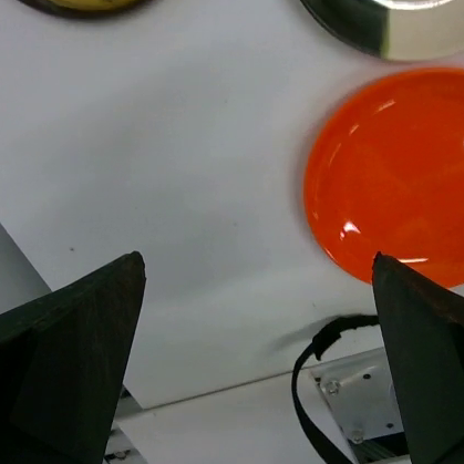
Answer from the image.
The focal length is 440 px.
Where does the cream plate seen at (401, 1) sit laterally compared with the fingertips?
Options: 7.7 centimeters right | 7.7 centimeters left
7.7 centimeters right
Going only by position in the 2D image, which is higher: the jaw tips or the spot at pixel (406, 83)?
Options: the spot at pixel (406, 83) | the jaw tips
the spot at pixel (406, 83)
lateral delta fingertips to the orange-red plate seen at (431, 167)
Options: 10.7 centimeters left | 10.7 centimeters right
10.7 centimeters right
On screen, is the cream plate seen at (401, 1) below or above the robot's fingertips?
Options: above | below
above
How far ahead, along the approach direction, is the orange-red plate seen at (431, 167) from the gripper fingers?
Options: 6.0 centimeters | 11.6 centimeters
11.6 centimeters
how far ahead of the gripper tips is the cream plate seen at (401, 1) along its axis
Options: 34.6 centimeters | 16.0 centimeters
16.0 centimeters
